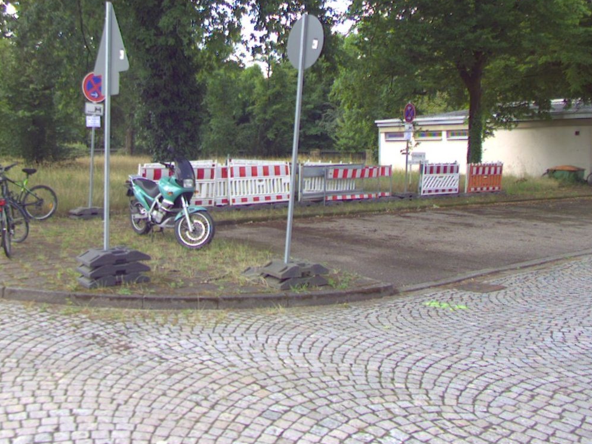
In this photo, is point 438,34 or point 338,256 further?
point 438,34

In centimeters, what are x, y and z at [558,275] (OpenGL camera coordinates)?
(349, -66, -891)

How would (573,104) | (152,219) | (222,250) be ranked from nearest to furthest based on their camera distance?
1. (222,250)
2. (152,219)
3. (573,104)

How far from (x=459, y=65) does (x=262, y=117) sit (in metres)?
40.9

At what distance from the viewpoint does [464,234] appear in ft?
40.9

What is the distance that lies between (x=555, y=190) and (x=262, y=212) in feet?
54.1

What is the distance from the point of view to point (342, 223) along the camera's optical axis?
1343 cm

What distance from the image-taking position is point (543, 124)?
35633 millimetres

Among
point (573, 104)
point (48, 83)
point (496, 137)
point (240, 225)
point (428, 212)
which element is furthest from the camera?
point (496, 137)

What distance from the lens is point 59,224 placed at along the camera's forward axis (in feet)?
35.5

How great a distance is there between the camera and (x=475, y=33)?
60.1 feet

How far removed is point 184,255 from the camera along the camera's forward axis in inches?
327

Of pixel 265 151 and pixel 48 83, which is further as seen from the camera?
pixel 265 151

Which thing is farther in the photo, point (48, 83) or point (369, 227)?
point (48, 83)

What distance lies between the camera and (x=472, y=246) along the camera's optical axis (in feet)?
36.4

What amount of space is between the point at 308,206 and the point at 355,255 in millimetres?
6396

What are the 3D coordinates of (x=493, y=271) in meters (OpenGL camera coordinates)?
(2.71, -0.65, -9.06)

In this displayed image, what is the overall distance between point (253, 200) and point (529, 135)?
26.1 meters

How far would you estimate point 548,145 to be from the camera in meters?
35.6

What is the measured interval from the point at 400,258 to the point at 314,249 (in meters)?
1.32

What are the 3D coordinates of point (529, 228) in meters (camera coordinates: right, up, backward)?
(4.92, -0.07, -13.95)

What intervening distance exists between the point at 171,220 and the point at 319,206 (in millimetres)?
7254

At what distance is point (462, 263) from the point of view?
9.47m
